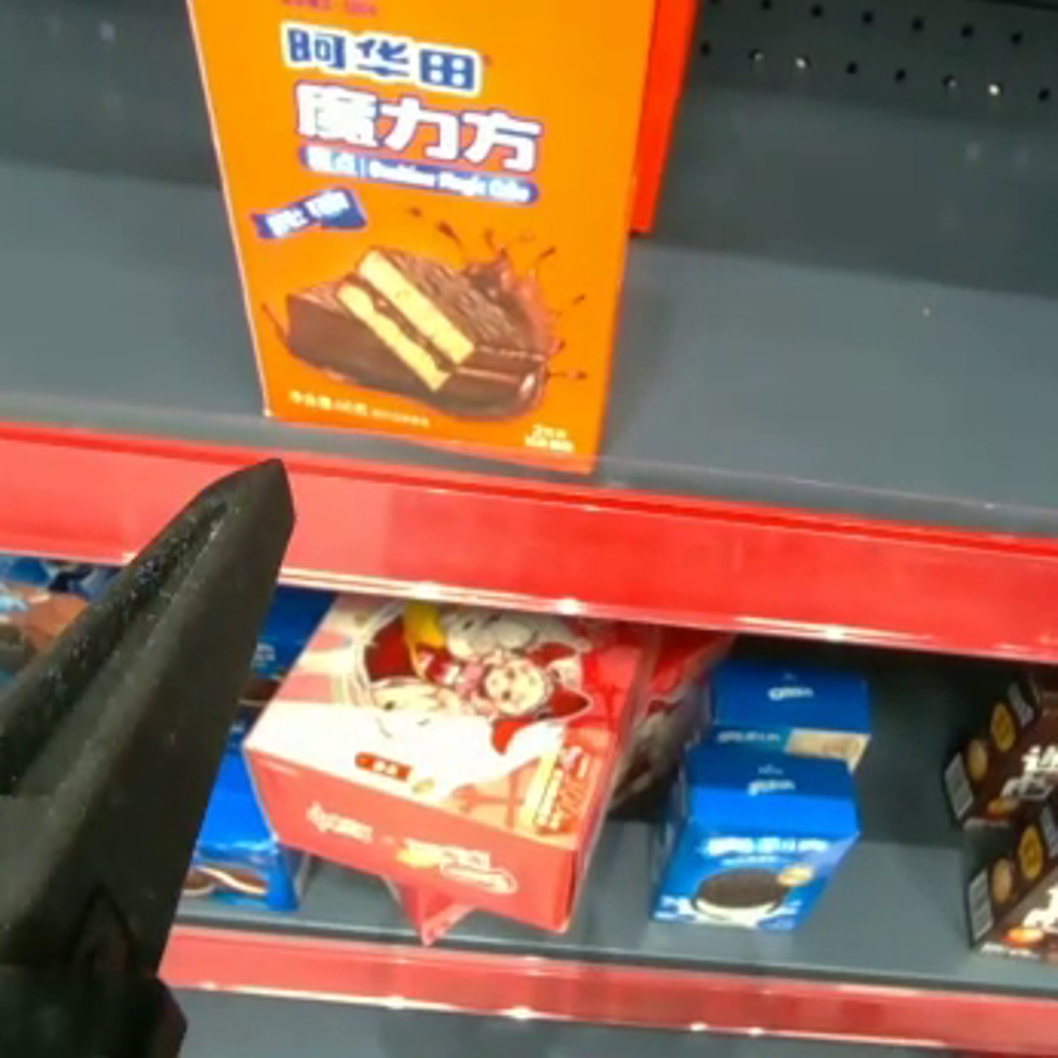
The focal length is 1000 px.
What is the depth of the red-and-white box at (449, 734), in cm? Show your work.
True size ≈ 15.3 cm
Endpoints: (286, 685), (611, 783)
Size in the image = sqrt((611 - 286)^2 + (783 - 685)^2) = 339 px
Distance = focal length * true size / size in the image = 1000 * 15.3 / 339 = 45.1 cm
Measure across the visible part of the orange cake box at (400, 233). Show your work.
True size ≈ 10.0 cm
Endpoints: (233, 233), (625, 233)
Size in the image = 625 - 233 = 392 px
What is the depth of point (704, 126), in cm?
45.0
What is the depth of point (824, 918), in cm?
63.2
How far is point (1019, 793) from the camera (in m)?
0.64
